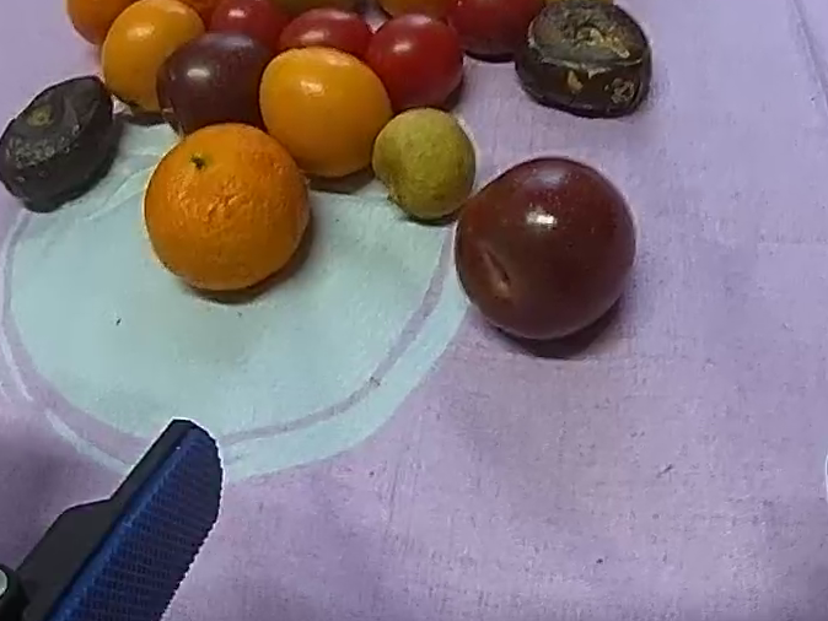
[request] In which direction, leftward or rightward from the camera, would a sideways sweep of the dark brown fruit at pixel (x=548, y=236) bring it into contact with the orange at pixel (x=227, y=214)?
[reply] leftward
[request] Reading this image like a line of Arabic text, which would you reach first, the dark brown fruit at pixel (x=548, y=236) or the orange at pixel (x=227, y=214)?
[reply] the dark brown fruit
